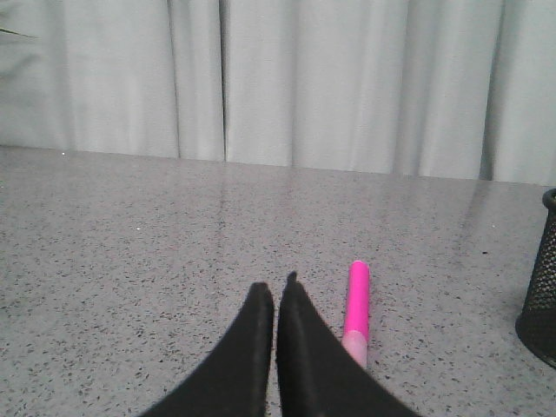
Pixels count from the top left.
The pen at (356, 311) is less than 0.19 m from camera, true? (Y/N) N.
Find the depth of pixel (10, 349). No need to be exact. ~0.25 m.
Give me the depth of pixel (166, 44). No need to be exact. ~0.62 m.
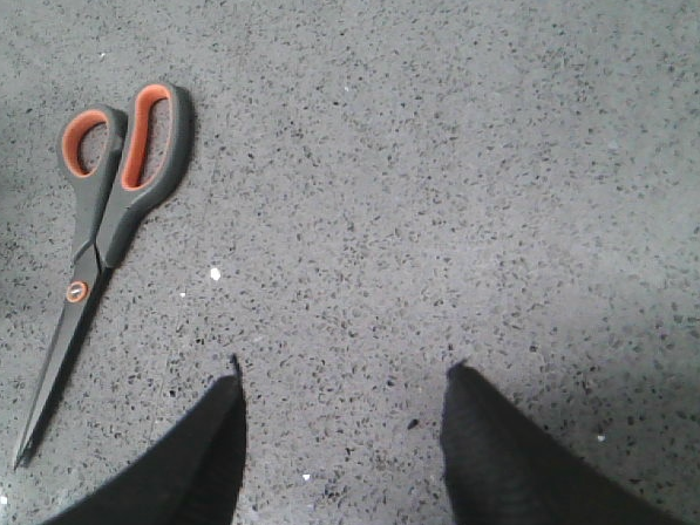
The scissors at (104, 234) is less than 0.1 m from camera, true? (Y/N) N.
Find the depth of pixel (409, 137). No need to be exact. ~0.27 m.
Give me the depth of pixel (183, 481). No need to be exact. ~0.08 m.
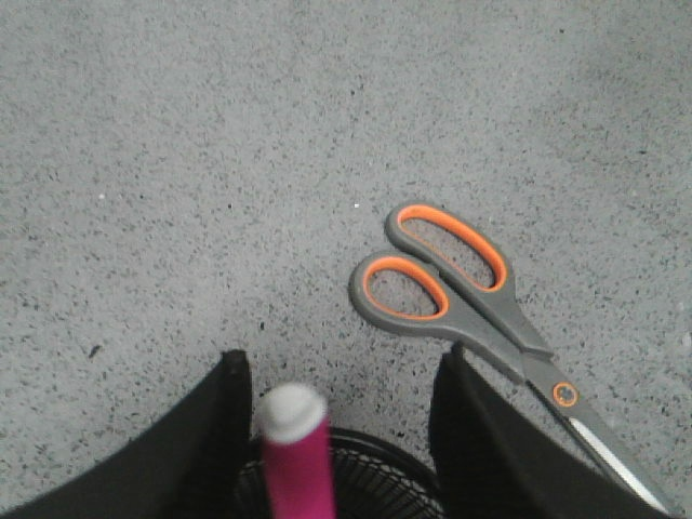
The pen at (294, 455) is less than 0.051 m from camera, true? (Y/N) N.
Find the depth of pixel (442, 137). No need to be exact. ~0.34 m.
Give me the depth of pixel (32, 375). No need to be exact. ~0.23 m.
